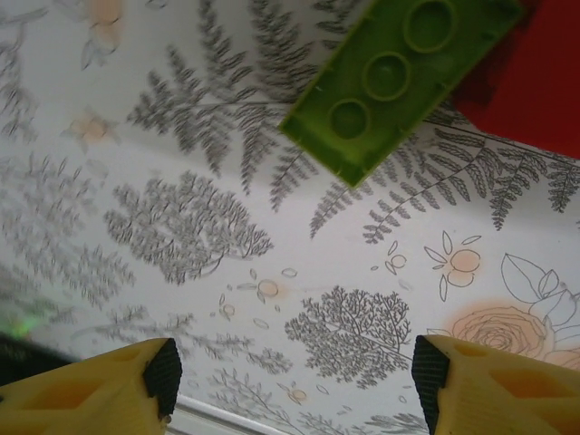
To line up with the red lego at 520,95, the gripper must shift right.
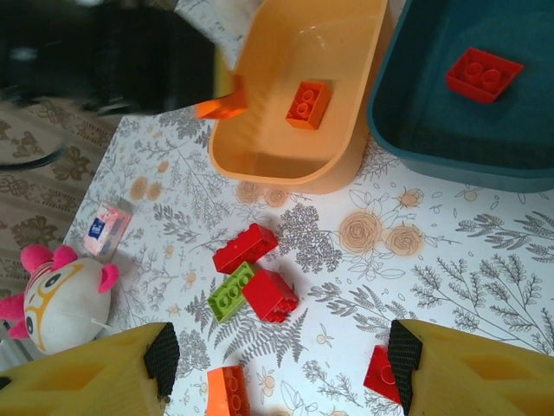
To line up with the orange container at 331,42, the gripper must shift right.
